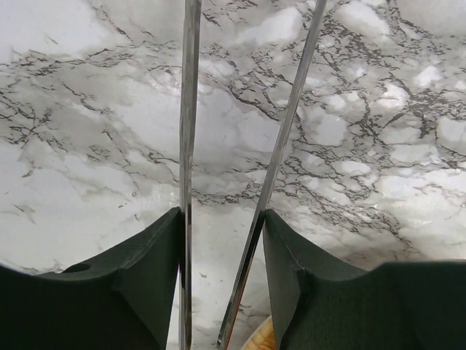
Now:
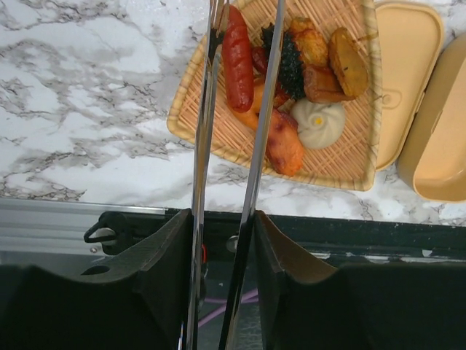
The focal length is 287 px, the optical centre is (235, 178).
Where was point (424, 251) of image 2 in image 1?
out of view
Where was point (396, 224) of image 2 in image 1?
out of view
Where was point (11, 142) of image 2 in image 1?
out of view
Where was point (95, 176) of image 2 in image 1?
out of view
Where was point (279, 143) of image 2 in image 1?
out of view
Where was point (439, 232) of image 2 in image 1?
out of view
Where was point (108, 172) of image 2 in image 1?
out of view
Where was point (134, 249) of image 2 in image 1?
on the gripper
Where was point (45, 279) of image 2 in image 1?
on the gripper
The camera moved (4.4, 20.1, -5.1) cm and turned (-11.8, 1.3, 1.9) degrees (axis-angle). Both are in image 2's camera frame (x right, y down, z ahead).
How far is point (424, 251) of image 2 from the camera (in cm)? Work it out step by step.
Same point in image 1: out of view, so can't triangulate
Estimated depth ≈ 44.1 cm
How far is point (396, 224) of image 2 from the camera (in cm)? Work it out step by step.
Same point in image 1: out of view, so can't triangulate
Estimated depth ≈ 41.5 cm
